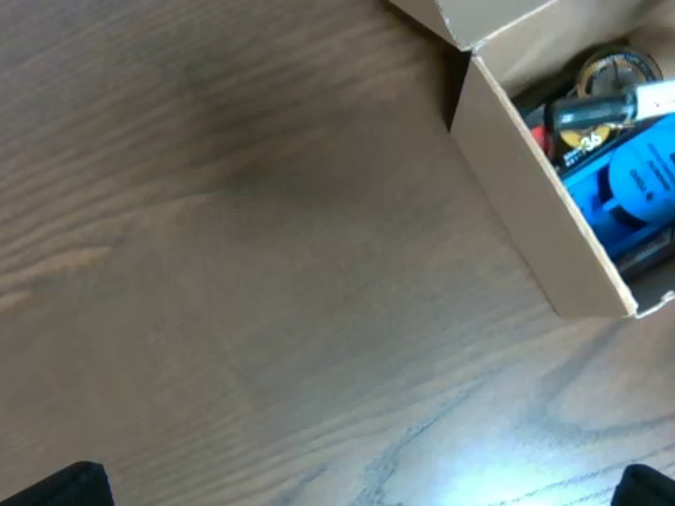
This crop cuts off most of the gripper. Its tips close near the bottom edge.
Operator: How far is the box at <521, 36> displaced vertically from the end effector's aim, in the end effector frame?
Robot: Up by 73 mm
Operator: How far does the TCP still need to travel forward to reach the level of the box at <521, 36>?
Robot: 209 mm
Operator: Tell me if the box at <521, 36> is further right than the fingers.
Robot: Yes
